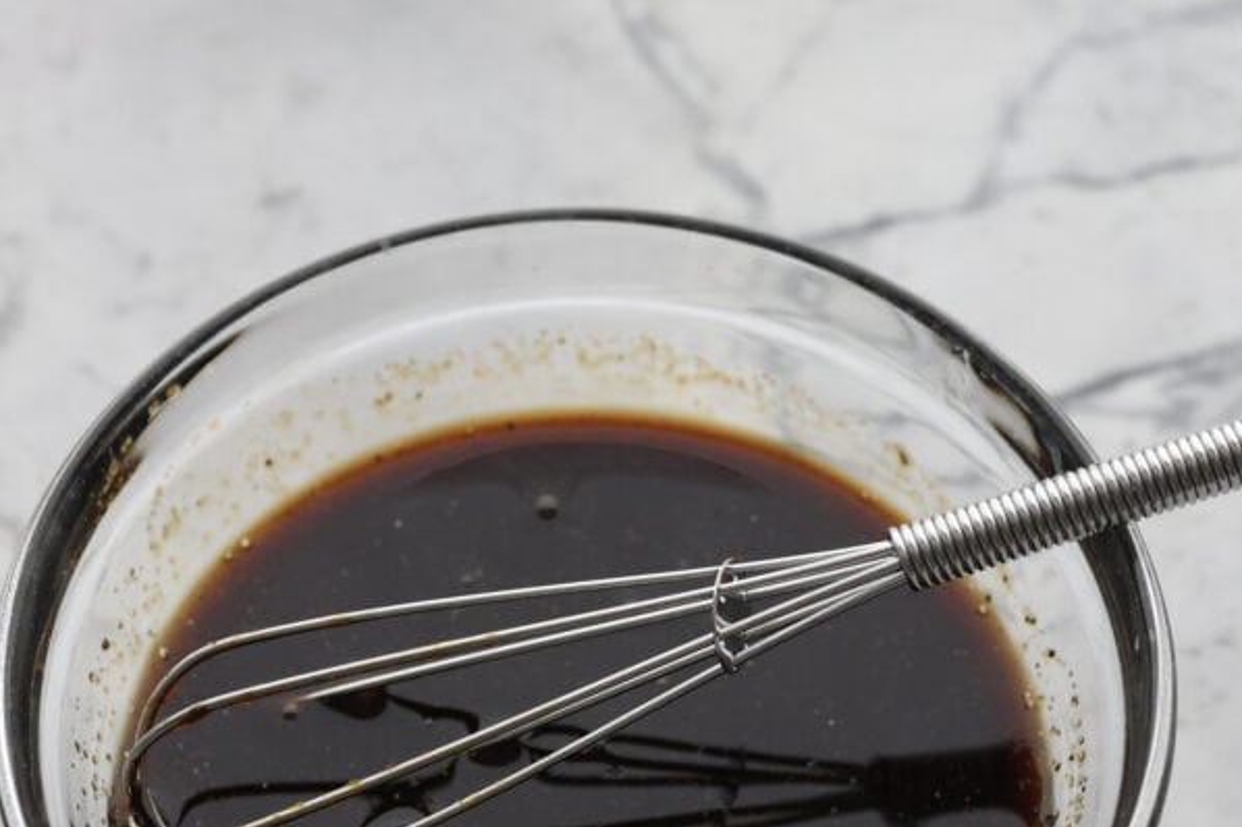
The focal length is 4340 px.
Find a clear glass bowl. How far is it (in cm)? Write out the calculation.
Position in the image: (528, 364)
Opposite edges: (9, 593), (1166, 643)
Span in the image = sqrt((1166 - 9)^2 + (643 - 593)^2) = 1158 px
Physical span ≈ 13.7 cm
Distance from the camera = focal length * physical span / span in the image = 4340 * 13.7 / 1158 = 51.3 cm
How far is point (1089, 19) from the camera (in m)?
0.600
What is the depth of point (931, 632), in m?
0.510
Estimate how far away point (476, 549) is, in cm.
51.9
